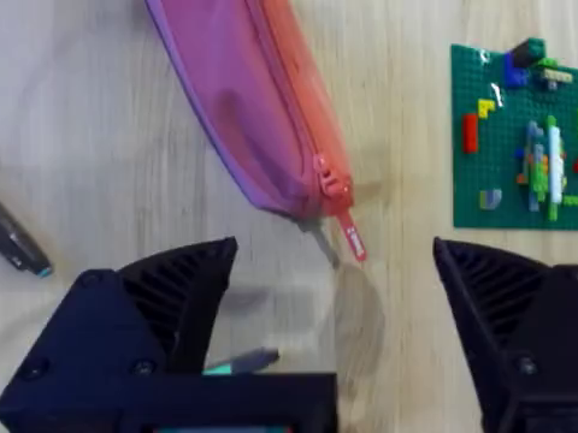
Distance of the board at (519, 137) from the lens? 38.4 centimetres
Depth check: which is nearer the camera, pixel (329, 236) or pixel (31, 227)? pixel (31, 227)
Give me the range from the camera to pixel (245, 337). 31.3 centimetres
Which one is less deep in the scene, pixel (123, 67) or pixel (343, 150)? pixel (343, 150)
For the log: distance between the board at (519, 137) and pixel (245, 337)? 29.6 centimetres
